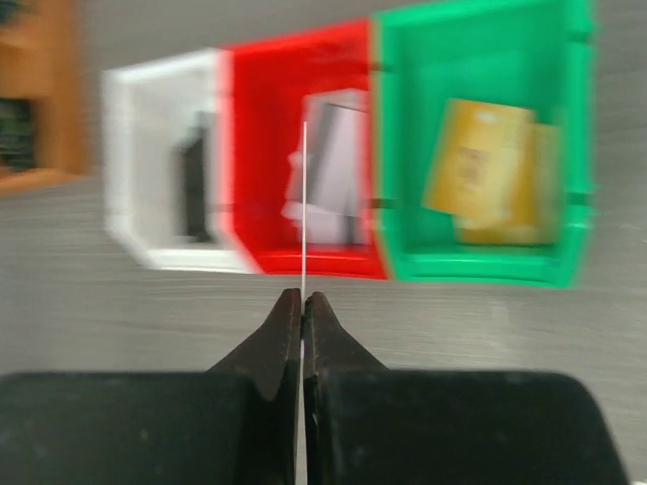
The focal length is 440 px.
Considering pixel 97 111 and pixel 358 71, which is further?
pixel 97 111

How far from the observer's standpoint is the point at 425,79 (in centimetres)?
34.1

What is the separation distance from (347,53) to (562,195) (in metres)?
0.172

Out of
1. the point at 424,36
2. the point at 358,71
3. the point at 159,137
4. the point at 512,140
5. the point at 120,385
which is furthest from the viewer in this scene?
the point at 159,137

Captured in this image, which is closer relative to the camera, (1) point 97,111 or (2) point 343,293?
(2) point 343,293

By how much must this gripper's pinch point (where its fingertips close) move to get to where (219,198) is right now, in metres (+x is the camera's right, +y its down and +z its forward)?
(-0.071, -0.053, 0.180)

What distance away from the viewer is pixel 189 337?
0.445 meters

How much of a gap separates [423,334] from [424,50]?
8.44 inches

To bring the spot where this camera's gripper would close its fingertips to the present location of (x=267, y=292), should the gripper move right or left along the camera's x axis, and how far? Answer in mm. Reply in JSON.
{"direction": "left", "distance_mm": 45}

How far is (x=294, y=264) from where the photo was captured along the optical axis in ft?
1.148

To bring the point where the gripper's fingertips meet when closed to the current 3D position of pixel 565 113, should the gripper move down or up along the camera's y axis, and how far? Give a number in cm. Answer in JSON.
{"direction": "up", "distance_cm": 9.3}

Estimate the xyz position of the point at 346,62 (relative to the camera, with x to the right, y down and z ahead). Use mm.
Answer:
(17, -134, 327)

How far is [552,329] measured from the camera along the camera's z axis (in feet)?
1.045

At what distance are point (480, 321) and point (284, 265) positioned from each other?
0.158 meters

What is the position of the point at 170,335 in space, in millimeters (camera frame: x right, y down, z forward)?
(-162, 99, 455)

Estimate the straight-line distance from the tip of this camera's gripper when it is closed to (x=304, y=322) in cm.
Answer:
3.8

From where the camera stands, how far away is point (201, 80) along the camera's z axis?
36.8 centimetres

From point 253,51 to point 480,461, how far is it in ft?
1.068

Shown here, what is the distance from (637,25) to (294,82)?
9.47 inches

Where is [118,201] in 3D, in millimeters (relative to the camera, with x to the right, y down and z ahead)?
(-181, -36, 381)

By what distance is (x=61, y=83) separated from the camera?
1.566ft

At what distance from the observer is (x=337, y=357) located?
88 millimetres

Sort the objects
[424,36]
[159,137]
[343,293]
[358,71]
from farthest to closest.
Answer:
[159,137] → [343,293] → [358,71] → [424,36]

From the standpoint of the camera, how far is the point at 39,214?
0.527m

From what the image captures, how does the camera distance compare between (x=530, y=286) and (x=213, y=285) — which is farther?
(x=213, y=285)

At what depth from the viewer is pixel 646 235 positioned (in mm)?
295
